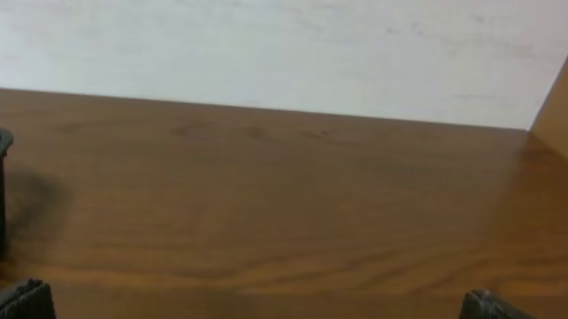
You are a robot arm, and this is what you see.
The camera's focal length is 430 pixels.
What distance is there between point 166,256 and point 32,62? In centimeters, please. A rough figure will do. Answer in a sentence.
Going straight from point 166,256 to point 32,62 covers 37 cm.

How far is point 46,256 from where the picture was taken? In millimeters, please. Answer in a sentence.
Point 46,256 sits 316 mm from the camera.

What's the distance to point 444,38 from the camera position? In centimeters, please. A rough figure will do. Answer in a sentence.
Seen from the camera, point 444,38 lies at a depth of 61 cm.

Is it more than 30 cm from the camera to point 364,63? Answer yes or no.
yes

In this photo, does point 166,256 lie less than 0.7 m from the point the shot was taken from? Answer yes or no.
yes

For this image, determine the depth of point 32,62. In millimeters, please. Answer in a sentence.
The depth of point 32,62 is 544 mm.

